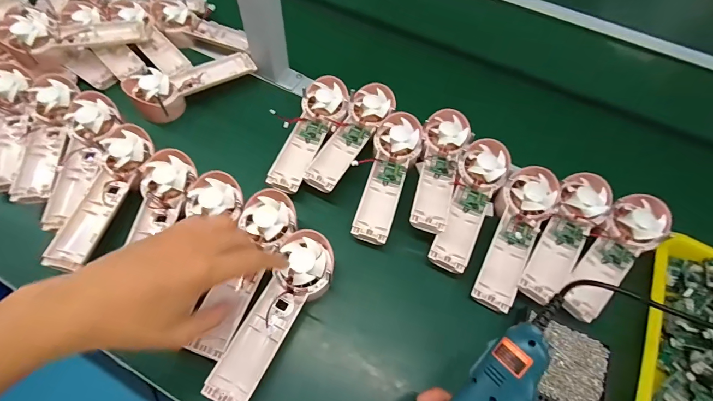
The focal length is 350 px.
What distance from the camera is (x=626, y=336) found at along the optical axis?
1.171 ft

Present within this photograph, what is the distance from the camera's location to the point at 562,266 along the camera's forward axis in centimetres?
38.8

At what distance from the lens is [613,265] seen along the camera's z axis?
0.395m

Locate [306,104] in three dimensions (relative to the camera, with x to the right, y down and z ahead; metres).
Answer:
(-0.070, -0.134, 0.485)

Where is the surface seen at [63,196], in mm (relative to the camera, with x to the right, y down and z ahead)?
(-349, -4, 413)

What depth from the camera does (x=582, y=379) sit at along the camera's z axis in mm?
338

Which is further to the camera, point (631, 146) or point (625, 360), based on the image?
point (631, 146)

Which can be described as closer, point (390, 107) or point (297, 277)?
point (297, 277)

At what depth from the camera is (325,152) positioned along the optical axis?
1.472ft

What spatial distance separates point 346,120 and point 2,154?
1.419ft

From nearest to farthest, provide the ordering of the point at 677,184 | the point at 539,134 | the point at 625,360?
1. the point at 625,360
2. the point at 677,184
3. the point at 539,134

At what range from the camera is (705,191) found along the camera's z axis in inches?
29.10

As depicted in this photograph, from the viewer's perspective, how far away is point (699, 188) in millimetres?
750

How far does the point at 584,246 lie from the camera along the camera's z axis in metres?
0.400

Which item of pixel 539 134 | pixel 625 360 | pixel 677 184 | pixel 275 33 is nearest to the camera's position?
pixel 625 360

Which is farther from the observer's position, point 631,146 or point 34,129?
point 631,146

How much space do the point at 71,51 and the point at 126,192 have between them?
267 millimetres

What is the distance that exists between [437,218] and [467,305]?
9.9cm

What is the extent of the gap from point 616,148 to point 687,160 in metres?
0.164

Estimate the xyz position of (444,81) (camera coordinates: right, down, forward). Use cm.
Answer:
(27.3, -36.7, 107.7)

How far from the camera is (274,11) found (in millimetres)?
472

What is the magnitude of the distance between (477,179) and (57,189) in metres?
0.508

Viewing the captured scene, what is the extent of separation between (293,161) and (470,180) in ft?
0.748
